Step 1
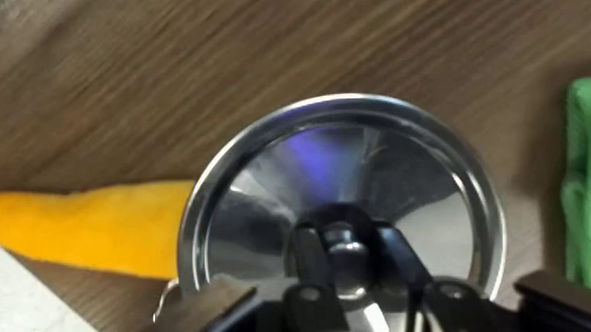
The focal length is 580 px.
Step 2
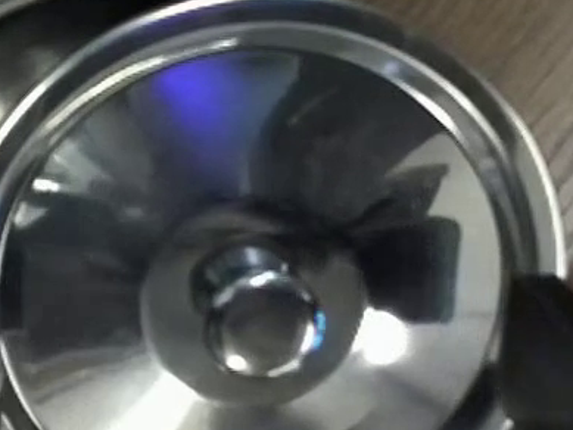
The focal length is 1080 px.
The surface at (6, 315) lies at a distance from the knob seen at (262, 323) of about 40 millimetres.
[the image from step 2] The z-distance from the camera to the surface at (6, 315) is 162 millimetres.
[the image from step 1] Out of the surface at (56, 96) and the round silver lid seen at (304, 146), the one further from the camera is the surface at (56, 96).
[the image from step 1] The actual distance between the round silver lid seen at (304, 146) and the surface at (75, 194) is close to 111 millimetres.
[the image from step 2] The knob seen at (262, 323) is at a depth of 170 millimetres.
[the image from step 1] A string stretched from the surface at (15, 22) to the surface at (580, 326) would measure 209 millimetres.
